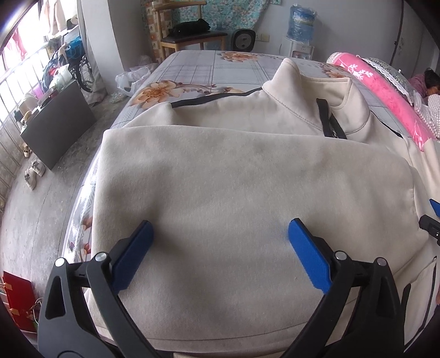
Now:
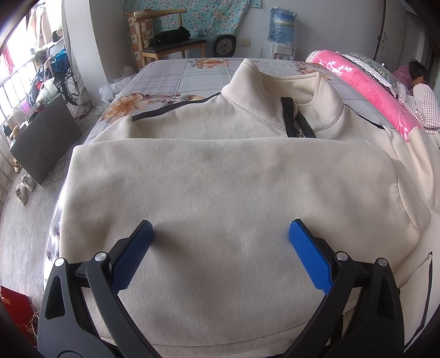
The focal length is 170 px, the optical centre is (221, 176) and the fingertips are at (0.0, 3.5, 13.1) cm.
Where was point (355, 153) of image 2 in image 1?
[383, 156]
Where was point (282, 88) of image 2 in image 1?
[314, 89]
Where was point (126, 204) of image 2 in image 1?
[175, 195]
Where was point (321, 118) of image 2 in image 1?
[351, 122]
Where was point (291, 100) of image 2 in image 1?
[325, 102]
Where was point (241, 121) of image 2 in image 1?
[284, 118]
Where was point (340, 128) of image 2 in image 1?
[366, 133]
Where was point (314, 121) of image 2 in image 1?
[345, 124]
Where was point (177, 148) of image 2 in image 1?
[228, 139]
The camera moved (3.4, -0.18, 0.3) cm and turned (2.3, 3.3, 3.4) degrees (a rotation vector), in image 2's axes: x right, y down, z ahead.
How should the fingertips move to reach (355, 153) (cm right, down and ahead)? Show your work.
In image 1: (383, 156)
Lens distortion: too large to triangulate
Depth by eye ≈ 13.9 cm
Right of the camera ≈ 14.5 cm
Down from the camera ≈ -2.5 cm
From the fingertips = (right, down, depth) − fingertips = (14.5, -2.5, 13.9) − (0.0, 3.5, 13.1) = (14.5, -6.0, 0.8) cm
Between the fingers? no
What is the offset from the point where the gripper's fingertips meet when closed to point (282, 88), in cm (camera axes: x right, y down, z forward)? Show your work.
In image 1: (314, 89)
Lens distortion: too large to triangulate
Depth by eye ≈ 21.7 cm
Right of the camera ≈ 9.2 cm
Down from the camera ≈ -13.2 cm
From the fingertips = (right, down, depth) − fingertips = (9.2, -13.2, 21.7) − (0.0, 3.5, 13.1) = (9.2, -16.7, 8.6) cm
Between the fingers? no
